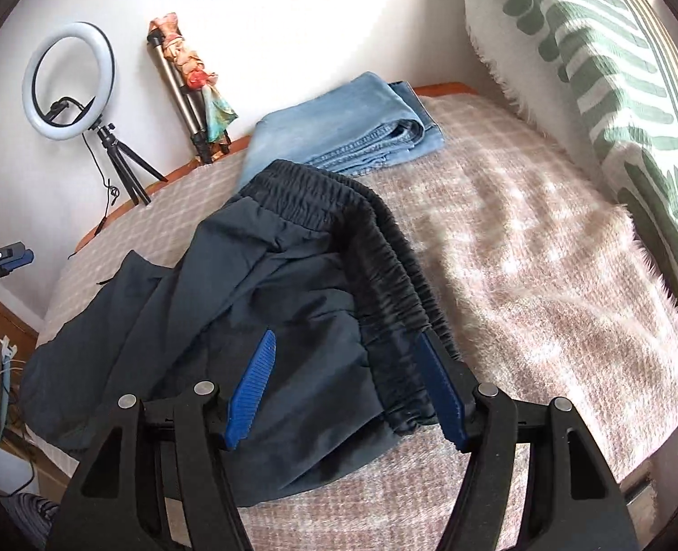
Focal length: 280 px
1. Who's closer to the camera, the spot at (x=354, y=368) or the spot at (x=400, y=125)?
the spot at (x=354, y=368)
2. Of the spot at (x=168, y=58) and the spot at (x=407, y=352), which has the smaller depth?
the spot at (x=407, y=352)
3. How far is the spot at (x=334, y=245) from where the picture was taken?
approximately 22.8 centimetres
